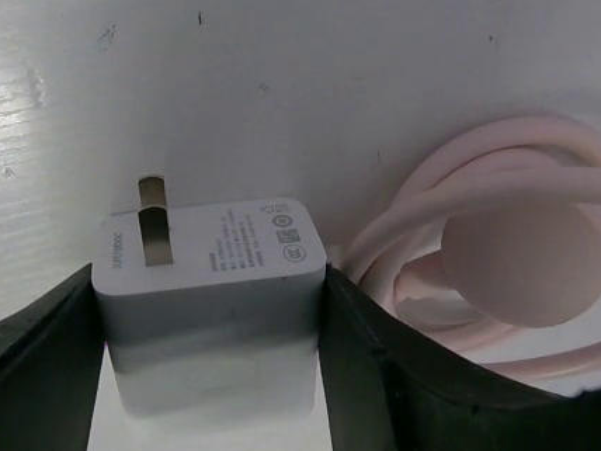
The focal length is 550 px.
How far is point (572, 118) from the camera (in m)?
0.144
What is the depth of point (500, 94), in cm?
13.7
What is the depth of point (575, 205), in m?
0.124
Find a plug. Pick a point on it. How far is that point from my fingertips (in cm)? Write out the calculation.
Where the fingertips would meet: pixel (211, 278), depth ≈ 14.9 cm
Plug: pixel (209, 290), depth ≈ 12.2 cm
Ahead = object depth − fingertip depth = 12.2 − 14.9 = -2.7 cm
Right of the fingertips ≈ 0.1 cm
Down from the fingertips ≈ -0.1 cm
Total distance = √(ahead² + right² + down²) = √((-2.7)² + 0.1² + (-0.1)²) = 2.7 cm
